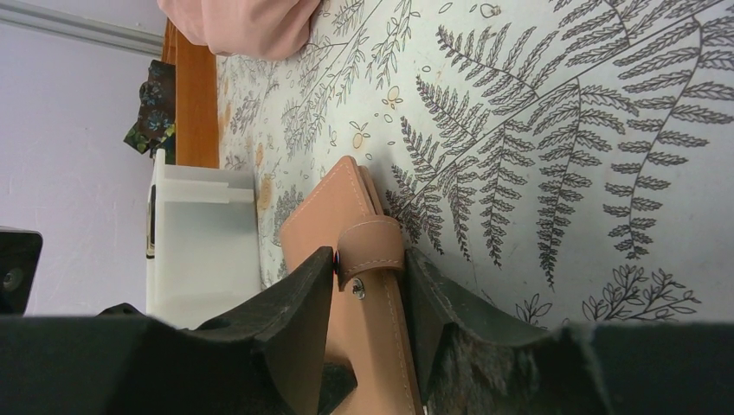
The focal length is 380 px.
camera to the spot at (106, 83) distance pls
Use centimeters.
Somewhere near 65.4 centimeters.
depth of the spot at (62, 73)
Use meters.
Looks like 0.620 meters.
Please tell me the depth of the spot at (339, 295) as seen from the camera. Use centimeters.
Its depth is about 16.6 centimeters.
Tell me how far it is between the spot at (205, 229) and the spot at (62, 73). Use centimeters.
It comes to 55.9 centimeters.
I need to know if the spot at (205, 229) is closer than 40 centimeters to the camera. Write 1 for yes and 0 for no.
1
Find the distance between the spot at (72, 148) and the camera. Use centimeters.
It's roughly 61.3 centimeters from the lens.
